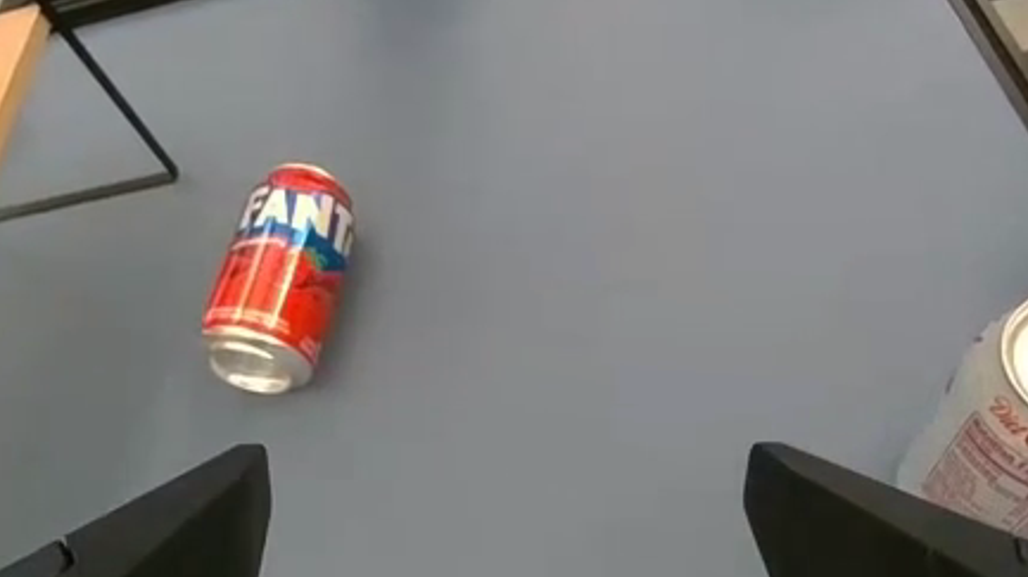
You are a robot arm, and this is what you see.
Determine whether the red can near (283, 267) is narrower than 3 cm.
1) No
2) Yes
1

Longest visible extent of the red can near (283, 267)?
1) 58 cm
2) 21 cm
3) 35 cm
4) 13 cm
4

